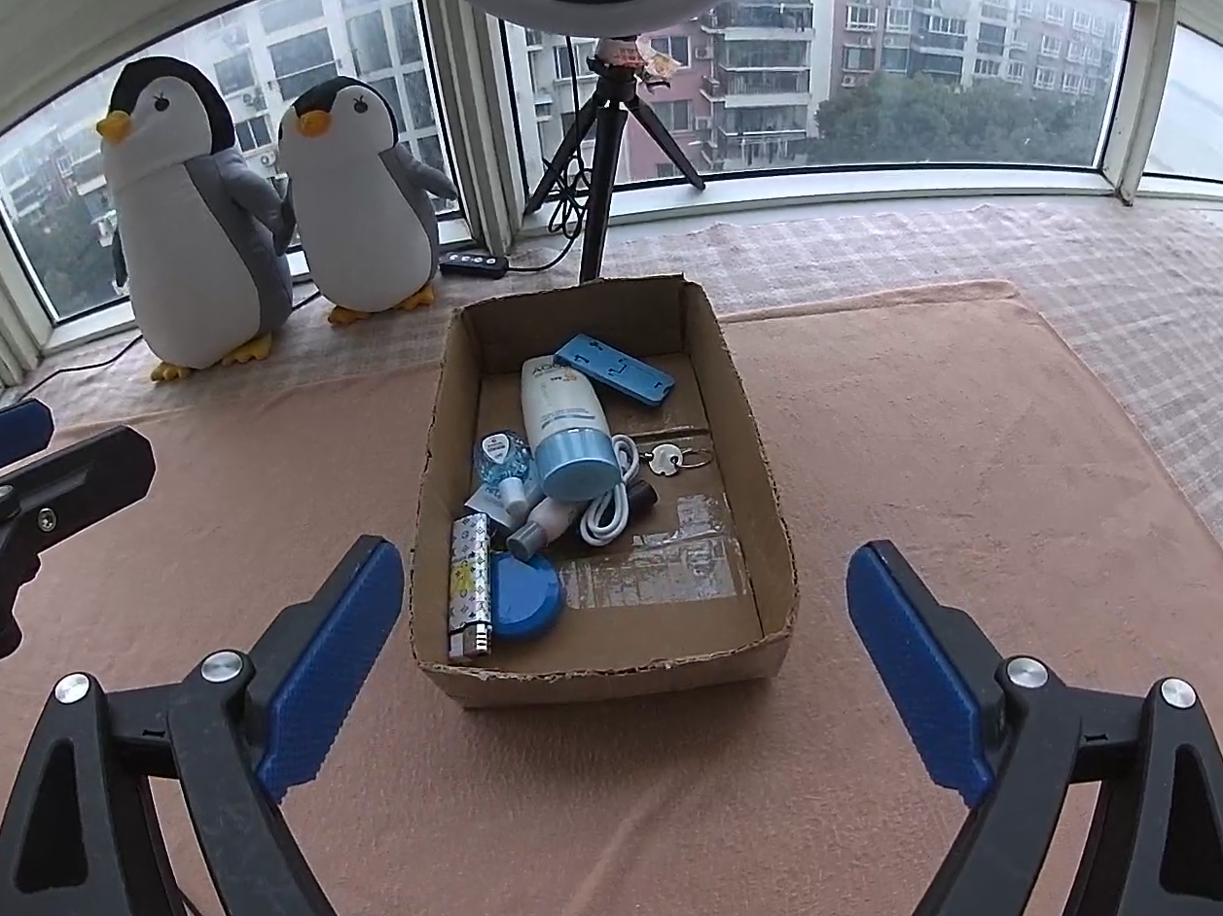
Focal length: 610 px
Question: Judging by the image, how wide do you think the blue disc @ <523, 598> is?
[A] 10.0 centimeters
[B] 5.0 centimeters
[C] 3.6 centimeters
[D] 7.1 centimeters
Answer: [C] 3.6 centimeters

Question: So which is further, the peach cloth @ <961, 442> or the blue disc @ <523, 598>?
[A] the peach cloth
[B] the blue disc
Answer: [A] the peach cloth

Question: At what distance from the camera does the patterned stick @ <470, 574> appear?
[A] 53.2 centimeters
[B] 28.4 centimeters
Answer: [B] 28.4 centimeters

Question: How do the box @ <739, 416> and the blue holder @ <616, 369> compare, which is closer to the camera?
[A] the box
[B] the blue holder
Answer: [A] the box

